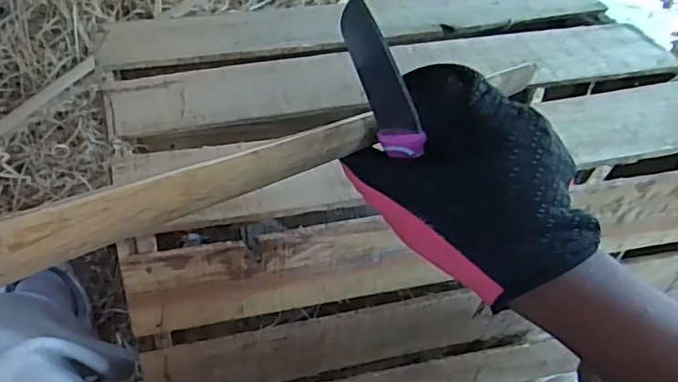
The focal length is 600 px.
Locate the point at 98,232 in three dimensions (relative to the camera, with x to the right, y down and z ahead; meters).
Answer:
(-0.080, 0.014, 0.189)

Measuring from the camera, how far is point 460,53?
2.115ft

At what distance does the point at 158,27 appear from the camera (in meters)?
0.648

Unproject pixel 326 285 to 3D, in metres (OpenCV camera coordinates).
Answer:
(-0.011, 0.080, 0.506)

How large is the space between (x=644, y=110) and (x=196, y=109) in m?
0.416

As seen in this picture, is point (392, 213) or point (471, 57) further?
point (471, 57)

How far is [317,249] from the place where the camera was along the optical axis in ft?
1.545

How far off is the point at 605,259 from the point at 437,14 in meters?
0.453

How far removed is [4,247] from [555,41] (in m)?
0.664

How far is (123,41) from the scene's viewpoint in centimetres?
62.2

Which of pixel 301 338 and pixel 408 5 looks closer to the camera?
pixel 301 338

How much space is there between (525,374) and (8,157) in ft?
2.664

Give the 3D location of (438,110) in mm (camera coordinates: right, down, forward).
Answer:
(48, -40, 313)

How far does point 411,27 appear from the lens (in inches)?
27.67

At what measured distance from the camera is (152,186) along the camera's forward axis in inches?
7.90

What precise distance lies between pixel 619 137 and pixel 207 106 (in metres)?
0.369

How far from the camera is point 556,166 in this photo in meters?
0.322

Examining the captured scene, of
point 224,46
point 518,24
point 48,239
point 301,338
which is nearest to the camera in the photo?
point 48,239

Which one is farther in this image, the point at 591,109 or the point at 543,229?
the point at 591,109

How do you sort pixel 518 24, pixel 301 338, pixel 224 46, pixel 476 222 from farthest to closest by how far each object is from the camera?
pixel 518 24, pixel 224 46, pixel 301 338, pixel 476 222

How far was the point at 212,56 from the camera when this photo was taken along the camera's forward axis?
0.620m

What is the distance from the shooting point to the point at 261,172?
0.832 ft

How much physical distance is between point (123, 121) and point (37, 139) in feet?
1.620
